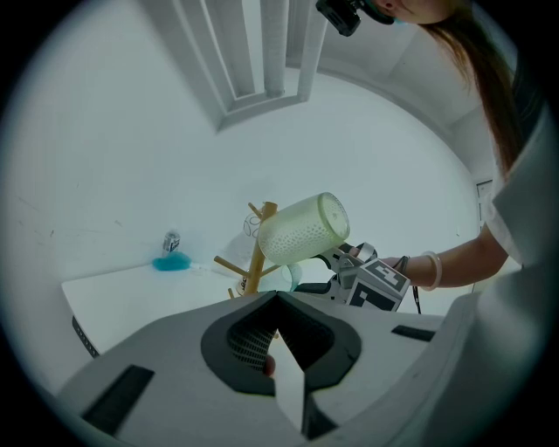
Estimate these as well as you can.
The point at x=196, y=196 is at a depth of 67.4 centimeters.
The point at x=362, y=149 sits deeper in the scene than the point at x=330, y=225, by 59.0 centimeters.
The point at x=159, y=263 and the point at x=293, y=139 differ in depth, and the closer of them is the point at x=159, y=263.
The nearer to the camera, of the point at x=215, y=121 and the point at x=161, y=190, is the point at x=161, y=190.
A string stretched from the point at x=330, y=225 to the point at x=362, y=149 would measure 89.7 centimeters.
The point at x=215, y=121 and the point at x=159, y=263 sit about 84.8 centimeters from each other.
